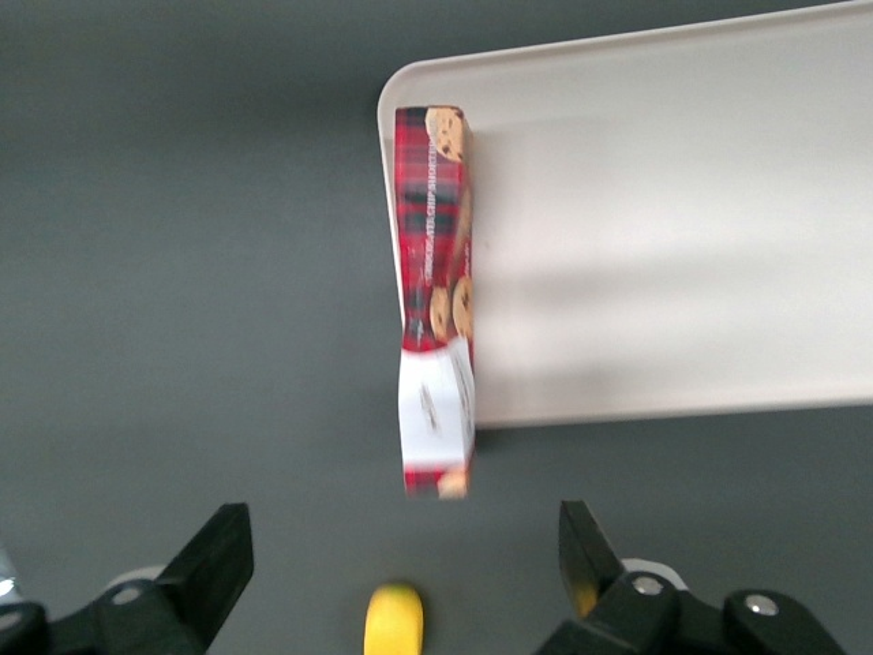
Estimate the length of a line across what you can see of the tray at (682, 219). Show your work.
Physical size ≈ 26.1 cm
Edge pixels: (623, 36), (647, 415)
Size in the image = √((647 − 623)² + (415 − 36)²) = 380 px
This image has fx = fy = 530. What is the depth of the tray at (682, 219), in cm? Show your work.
Distance = focal length × physical size / size in the image = 530 × 26.1 / 380 = 36.4 cm
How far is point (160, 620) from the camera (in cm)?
9.2
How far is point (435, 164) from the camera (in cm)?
27.2
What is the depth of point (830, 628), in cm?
42.4
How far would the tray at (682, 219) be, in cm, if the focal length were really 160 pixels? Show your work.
Distance = focal length × physical size / size in the image = 160 × 26.1 / 380 = 11.0 cm
